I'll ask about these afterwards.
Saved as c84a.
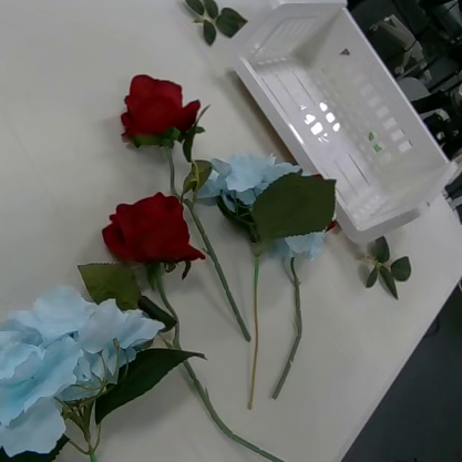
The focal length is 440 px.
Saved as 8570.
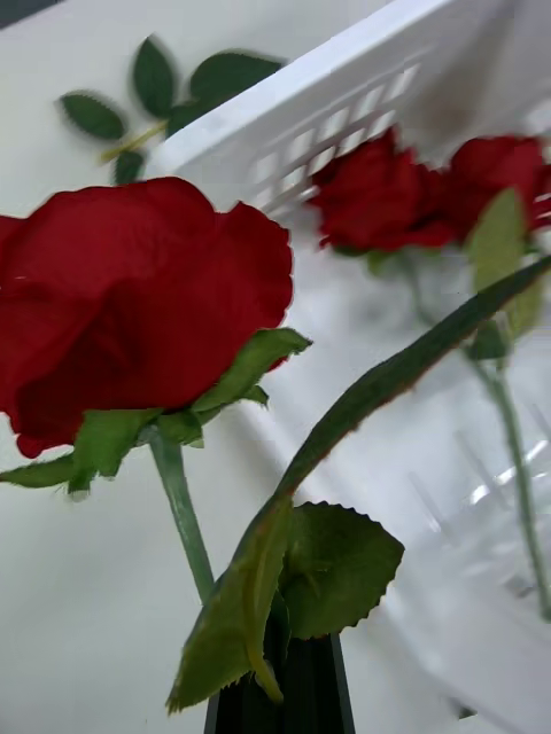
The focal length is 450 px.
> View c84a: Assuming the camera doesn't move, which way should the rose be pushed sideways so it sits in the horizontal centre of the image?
right
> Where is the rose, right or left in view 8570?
right
